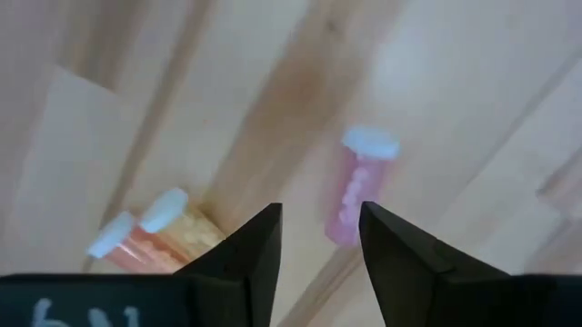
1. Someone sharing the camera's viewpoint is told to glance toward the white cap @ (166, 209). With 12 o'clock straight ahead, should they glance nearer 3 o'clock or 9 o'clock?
9 o'clock
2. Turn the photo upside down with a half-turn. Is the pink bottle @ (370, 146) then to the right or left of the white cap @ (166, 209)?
left
